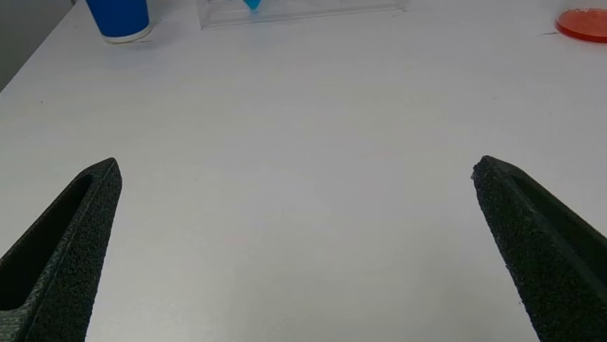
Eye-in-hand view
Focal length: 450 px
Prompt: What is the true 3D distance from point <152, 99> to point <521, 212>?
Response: 374 millimetres

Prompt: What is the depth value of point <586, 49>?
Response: 449 millimetres

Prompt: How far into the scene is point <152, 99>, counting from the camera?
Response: 415 millimetres

